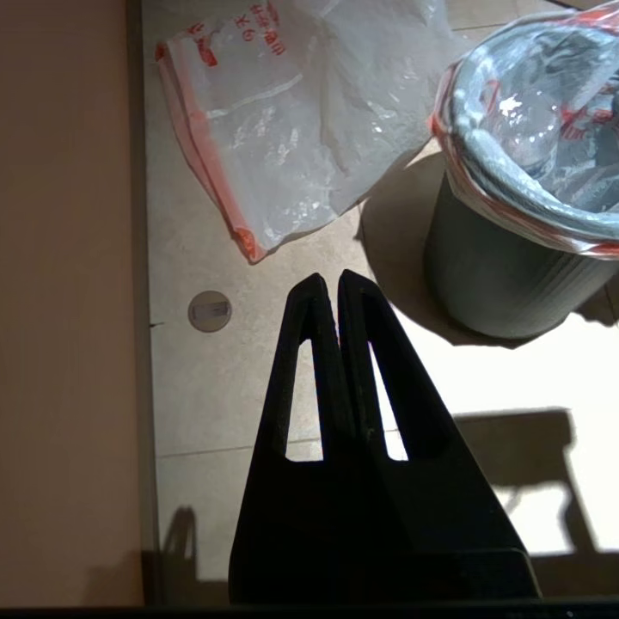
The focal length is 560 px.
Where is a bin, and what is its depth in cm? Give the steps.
Location: (489, 291)
Edge pixels: (426, 238), (575, 310)
Size in pixels = sqrt((575 - 426)^2 + (310 - 238)^2) = 165 px
Real size: about 18.9 cm
Depth = focal length * real size / size in pixels = 560 * 18.9 / 165 = 64.1 cm
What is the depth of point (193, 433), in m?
0.731
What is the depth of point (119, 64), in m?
0.813
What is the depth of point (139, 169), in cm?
84.8
